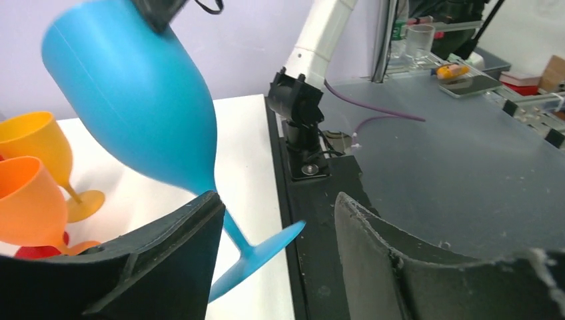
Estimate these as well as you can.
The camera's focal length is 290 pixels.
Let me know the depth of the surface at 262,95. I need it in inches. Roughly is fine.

31 inches

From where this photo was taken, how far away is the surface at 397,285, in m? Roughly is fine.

0.06 metres

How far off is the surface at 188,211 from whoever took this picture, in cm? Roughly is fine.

11 centimetres

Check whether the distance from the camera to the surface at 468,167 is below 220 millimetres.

no

